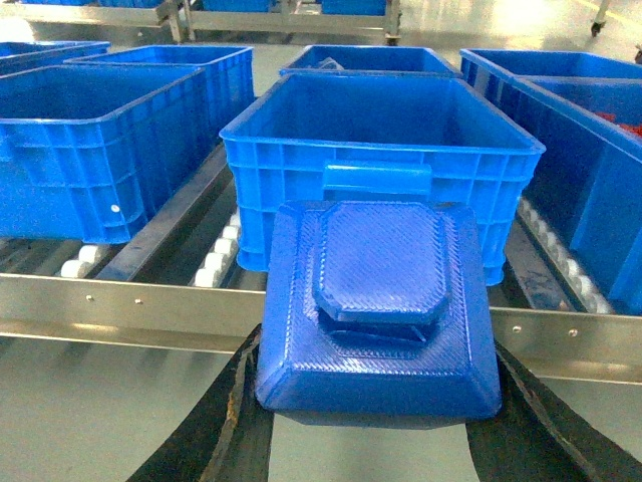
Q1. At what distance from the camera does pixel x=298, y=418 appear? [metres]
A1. 0.078

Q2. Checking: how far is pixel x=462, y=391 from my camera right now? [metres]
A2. 0.070

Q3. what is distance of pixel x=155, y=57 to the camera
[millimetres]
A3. 1182

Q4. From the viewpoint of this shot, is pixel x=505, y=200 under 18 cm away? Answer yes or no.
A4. no

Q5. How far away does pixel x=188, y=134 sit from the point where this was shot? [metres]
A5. 0.740

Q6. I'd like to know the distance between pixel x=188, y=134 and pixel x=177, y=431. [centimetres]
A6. 75.4

